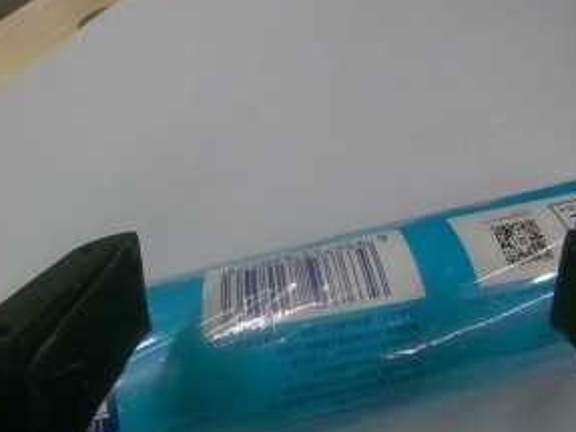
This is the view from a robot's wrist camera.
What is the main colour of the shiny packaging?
The packaging is mainly bright blue.
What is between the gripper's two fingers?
A shiny wrapped package with printed codes on it is between the fingers.
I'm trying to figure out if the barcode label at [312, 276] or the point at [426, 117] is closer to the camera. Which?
barcode label at [312, 276]
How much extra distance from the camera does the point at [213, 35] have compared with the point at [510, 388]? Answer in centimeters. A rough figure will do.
13
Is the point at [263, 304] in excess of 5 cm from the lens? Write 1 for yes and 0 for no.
1
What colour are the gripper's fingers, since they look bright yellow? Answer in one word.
Black
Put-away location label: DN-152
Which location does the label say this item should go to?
The label says it should go to DN-152.
